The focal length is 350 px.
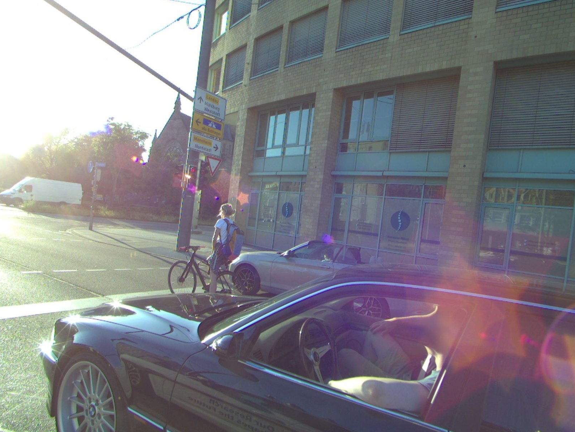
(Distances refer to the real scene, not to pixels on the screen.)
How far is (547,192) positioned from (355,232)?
615 centimetres

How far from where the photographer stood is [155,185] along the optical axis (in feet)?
177

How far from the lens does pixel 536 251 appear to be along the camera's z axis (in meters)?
10.8

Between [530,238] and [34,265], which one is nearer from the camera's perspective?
[34,265]

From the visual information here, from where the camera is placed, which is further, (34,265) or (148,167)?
(148,167)

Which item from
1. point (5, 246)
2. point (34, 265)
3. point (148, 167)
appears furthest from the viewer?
point (148, 167)

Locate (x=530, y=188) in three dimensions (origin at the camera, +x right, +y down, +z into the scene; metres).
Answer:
(7.20, -0.78, 11.00)

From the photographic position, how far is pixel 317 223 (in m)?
14.5

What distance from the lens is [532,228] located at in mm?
10956

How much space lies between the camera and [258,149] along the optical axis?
18.6 m

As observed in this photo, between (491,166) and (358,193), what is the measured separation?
15.6 ft

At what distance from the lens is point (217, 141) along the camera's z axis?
45.5 feet

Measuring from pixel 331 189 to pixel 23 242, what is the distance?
1109 centimetres

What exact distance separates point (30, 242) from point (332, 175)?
11.1 m

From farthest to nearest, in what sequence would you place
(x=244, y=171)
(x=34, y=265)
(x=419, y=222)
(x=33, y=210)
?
1. (x=33, y=210)
2. (x=244, y=171)
3. (x=419, y=222)
4. (x=34, y=265)

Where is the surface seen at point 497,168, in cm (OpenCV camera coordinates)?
(652, -143, 1150)

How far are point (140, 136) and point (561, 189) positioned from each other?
2665 inches

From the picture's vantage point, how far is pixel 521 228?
36.4 feet

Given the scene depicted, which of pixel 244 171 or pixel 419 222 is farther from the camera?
pixel 244 171

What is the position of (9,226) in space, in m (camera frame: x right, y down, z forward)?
(-12.25, 0.43, 14.97)

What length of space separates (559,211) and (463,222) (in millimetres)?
2488

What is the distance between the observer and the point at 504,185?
1137 centimetres

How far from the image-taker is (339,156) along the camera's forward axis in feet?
49.1
